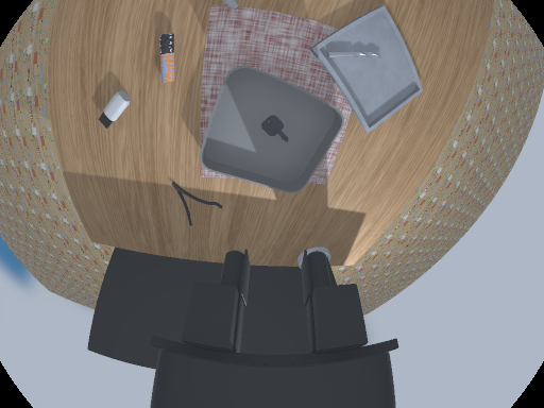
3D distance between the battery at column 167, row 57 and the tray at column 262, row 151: 19 cm
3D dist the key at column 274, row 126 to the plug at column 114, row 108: 23 cm
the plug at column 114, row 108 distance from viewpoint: 18 cm
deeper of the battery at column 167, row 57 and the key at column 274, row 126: the key
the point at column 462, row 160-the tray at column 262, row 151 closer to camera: the tray at column 262, row 151
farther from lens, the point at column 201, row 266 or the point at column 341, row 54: the point at column 201, row 266
